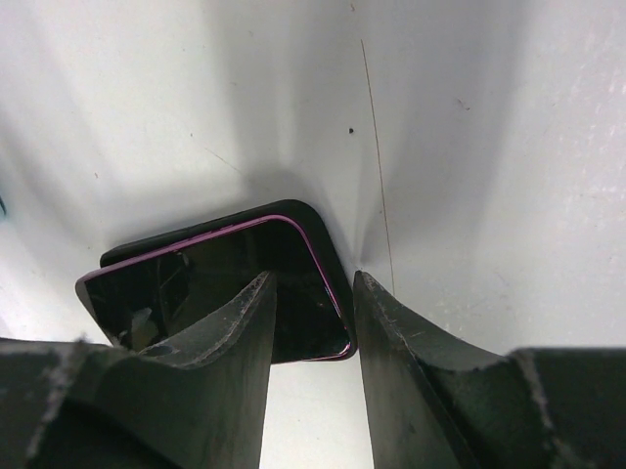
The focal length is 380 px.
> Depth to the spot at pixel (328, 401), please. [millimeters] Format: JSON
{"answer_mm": 211}
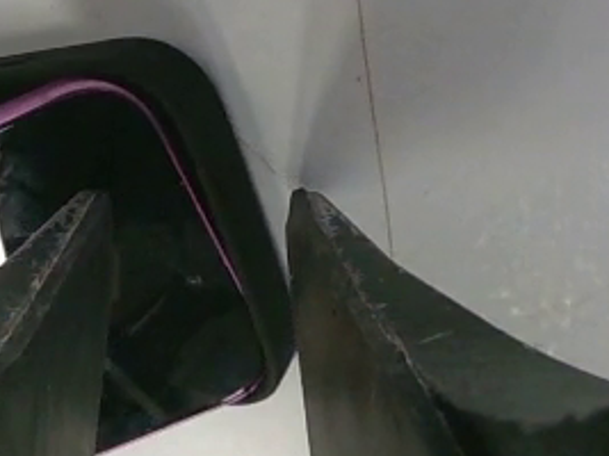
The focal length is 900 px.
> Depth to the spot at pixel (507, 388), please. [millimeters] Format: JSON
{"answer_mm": 72}
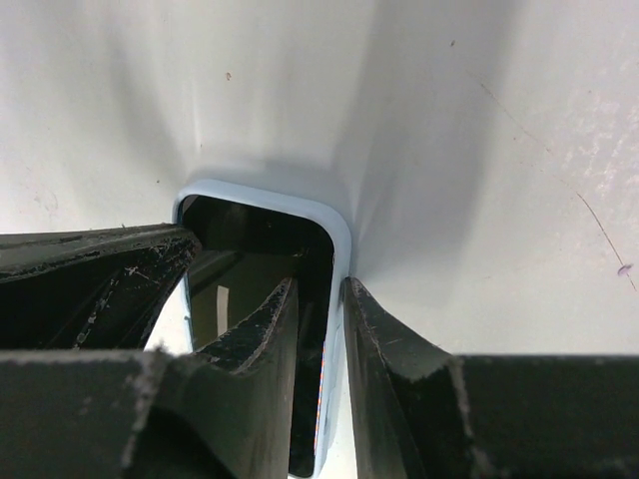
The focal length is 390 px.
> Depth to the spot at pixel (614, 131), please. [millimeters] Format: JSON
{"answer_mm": 103}
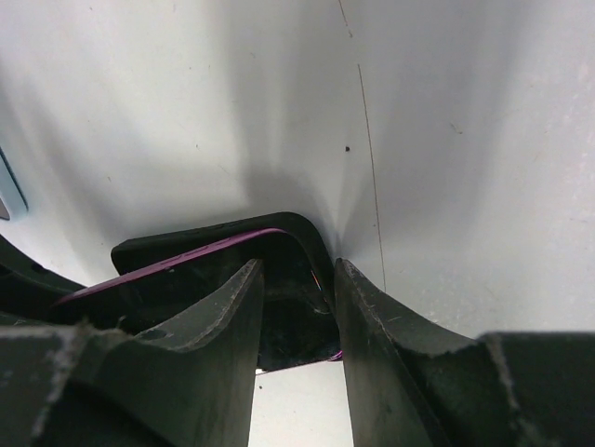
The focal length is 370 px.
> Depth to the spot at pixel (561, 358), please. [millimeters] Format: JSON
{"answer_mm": 33}
